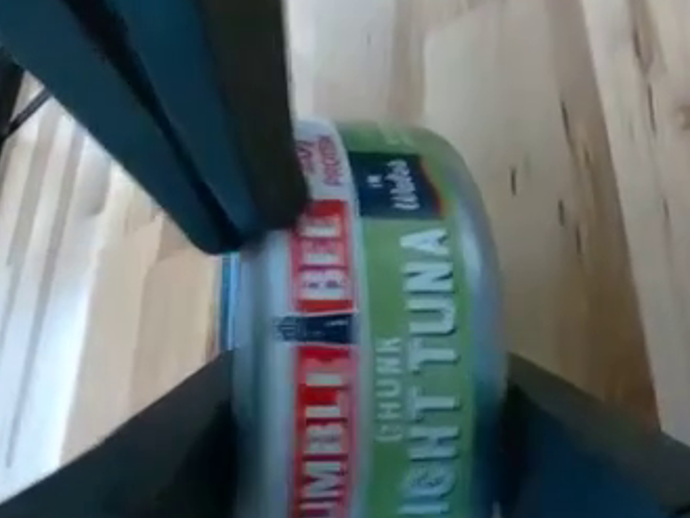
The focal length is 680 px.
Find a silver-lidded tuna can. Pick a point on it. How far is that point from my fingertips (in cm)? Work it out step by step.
Where the fingertips would meet: pixel (373, 382), depth: about 11.0 cm
Silver-lidded tuna can: pixel (363, 296), depth: about 8.4 cm
Ahead = object depth - fingertip depth = 8.4 - 11.0 = -2.6 cm
Right of the fingertips: about -0.4 cm
Down from the fingertips: about -1.5 cm
Total distance = sqrt(ahead^2 + right^2 + down^2) = sqrt((-2.6)^2 + (-0.4)^2 + (-1.5)^2) = 3.0 cm
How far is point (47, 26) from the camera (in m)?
0.076
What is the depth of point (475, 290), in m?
0.086
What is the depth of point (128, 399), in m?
0.239
